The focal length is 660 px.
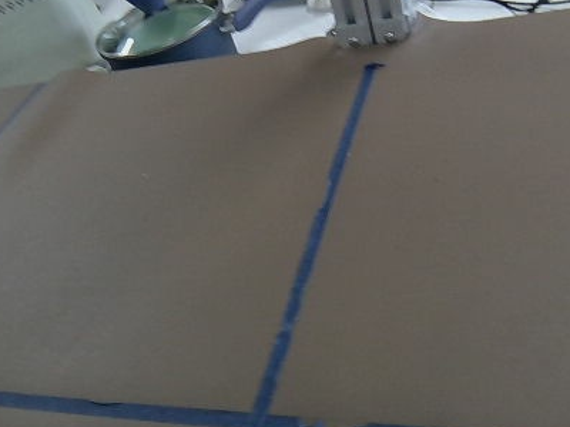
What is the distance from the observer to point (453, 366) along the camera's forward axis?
0.332 m

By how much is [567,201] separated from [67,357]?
0.326 m

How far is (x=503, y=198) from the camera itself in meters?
0.410

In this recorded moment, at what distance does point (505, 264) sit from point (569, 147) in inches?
4.26

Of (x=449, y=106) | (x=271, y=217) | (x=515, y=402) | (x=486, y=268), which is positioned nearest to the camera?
(x=515, y=402)

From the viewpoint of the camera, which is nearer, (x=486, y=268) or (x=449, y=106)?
(x=486, y=268)

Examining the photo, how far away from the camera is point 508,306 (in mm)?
349

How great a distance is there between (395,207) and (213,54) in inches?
17.74

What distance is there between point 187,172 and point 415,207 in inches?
7.87

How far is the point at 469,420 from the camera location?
0.309 metres

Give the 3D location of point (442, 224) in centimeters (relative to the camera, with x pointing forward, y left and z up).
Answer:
(40.9, -9.8, -0.7)

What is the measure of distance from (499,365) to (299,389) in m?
0.104

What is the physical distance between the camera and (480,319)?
1.144 ft

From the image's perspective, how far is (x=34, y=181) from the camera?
0.605 m

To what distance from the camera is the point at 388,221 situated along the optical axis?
426 millimetres

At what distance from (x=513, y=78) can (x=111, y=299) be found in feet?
1.106

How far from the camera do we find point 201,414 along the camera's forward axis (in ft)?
1.172

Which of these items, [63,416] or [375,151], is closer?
[63,416]

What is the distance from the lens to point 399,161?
467mm

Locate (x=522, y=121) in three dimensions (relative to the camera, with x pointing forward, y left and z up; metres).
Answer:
(0.459, -0.166, 0.064)

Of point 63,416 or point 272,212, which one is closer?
point 63,416

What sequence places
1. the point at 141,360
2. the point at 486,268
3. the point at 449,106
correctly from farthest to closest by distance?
1. the point at 449,106
2. the point at 141,360
3. the point at 486,268

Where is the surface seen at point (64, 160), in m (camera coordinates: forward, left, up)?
(0.617, 0.204, 0.049)
